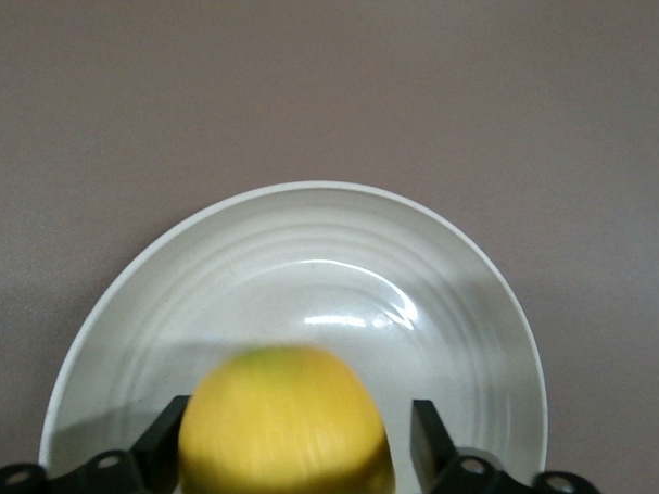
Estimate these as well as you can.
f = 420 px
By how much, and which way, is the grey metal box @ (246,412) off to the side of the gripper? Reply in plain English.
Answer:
I don't see any grey metal box in this image.
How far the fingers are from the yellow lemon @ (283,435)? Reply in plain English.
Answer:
Measured at the fingertips, my distance to the yellow lemon @ (283,435) is 47 mm.
